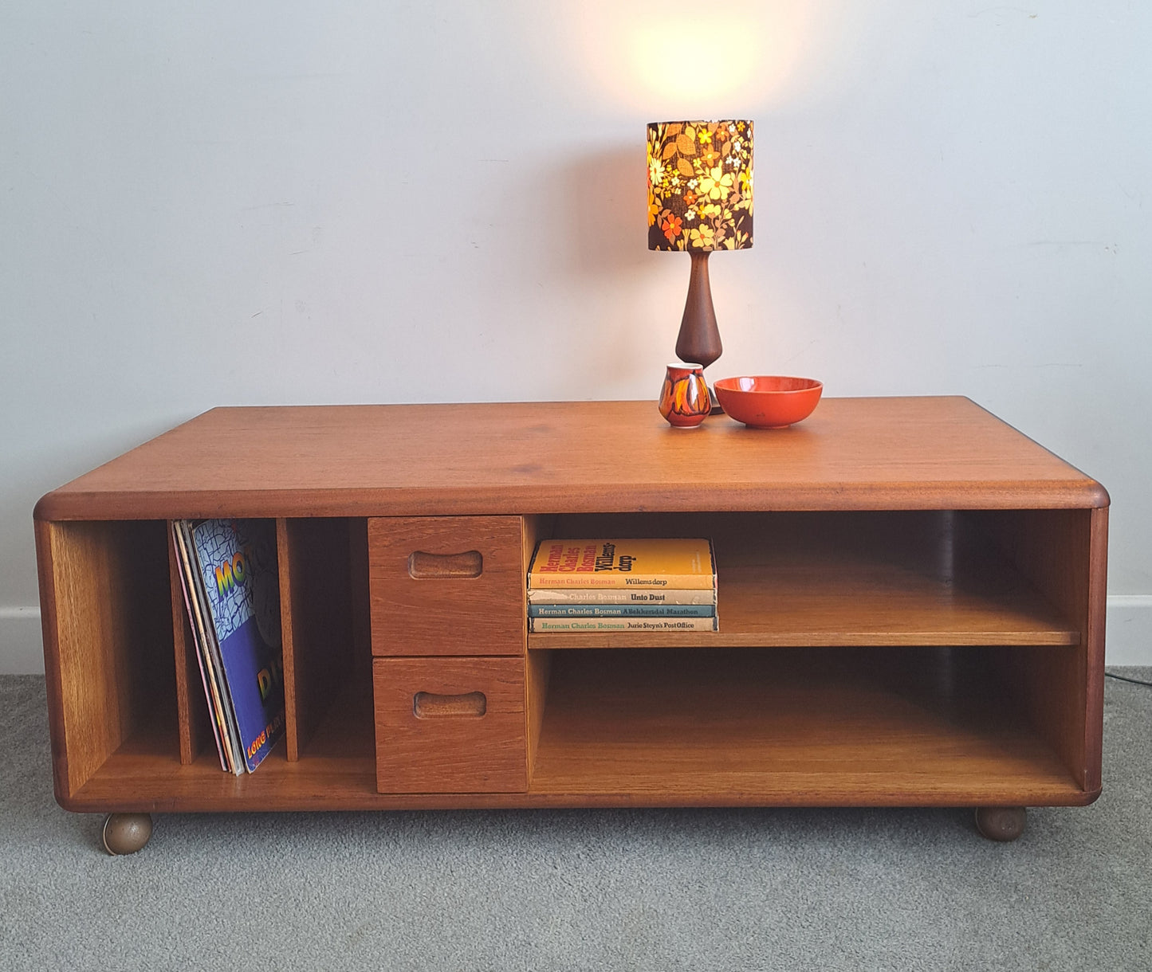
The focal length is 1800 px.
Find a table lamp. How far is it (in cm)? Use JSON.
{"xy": [701, 211], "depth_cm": 254.5}
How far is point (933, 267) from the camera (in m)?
2.72
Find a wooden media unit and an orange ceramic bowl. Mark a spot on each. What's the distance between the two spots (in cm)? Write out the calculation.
Wooden media unit: pixel (470, 703), depth ≈ 226.2 cm
Orange ceramic bowl: pixel (768, 398), depth ≈ 246.6 cm
Offset across the image ≈ 55.7 cm
Depth offset = 246.6 − 226.2 = 20.4 cm
Distance = √(offset across the image² + depth offset²) = √(55.7² + 20.4²) = 59.3 cm
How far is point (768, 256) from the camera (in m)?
2.73
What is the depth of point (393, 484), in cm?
222.3
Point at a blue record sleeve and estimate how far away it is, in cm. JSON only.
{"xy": [245, 625], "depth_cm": 238.8}
